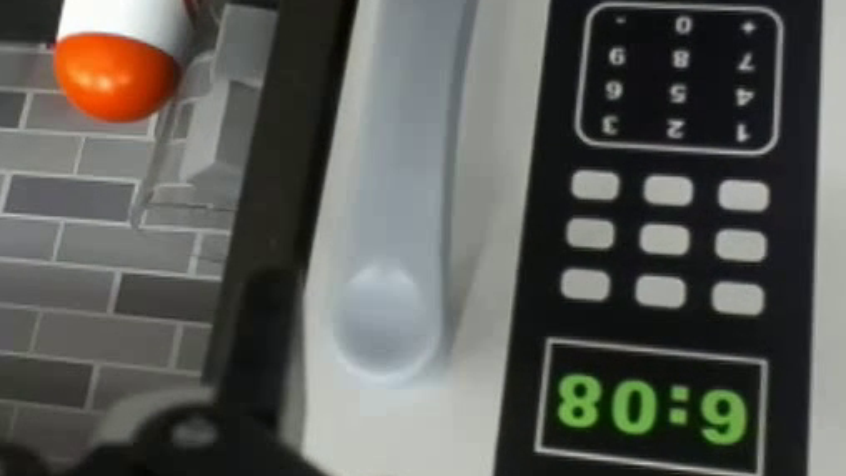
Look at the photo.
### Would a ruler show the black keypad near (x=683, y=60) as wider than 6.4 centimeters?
No

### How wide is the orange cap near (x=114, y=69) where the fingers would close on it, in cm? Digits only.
2.7

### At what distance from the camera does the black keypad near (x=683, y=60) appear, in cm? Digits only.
21.8

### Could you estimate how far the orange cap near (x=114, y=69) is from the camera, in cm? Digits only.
26.7

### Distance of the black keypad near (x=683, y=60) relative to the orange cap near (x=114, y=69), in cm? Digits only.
12.4

